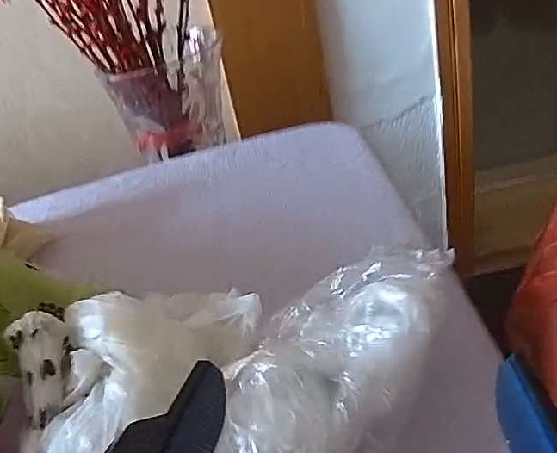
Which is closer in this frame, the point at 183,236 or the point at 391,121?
the point at 183,236

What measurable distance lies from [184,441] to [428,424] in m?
0.109

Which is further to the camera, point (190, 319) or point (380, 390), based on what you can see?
point (190, 319)

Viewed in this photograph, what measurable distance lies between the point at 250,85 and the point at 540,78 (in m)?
0.829

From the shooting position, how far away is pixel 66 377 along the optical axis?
6.88 inches

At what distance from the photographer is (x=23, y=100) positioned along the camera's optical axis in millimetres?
842

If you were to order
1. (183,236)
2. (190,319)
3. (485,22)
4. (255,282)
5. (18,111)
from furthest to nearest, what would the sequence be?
(485,22)
(18,111)
(183,236)
(255,282)
(190,319)

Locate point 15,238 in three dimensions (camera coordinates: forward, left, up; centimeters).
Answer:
(30.0, 16.3, -0.7)

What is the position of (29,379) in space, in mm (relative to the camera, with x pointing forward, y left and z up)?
(177, 94, -55)

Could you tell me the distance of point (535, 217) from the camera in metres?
1.265

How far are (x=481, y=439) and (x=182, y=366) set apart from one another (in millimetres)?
104

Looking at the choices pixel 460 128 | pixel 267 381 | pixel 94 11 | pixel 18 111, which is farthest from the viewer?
pixel 460 128

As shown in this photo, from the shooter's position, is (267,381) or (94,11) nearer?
(267,381)

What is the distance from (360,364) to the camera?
0.156m

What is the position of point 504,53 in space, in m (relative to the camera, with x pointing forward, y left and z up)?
(1.180, -0.545, 0.433)

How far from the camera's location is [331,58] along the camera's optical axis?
2.814 ft

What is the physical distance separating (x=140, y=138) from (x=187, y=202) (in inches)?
9.43

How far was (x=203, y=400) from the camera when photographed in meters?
0.105

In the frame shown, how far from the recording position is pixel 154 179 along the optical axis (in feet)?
1.183

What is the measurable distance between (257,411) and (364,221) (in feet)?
0.492

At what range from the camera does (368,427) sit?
0.482 feet

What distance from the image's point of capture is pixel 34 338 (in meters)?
0.185

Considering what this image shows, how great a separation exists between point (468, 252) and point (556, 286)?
984mm
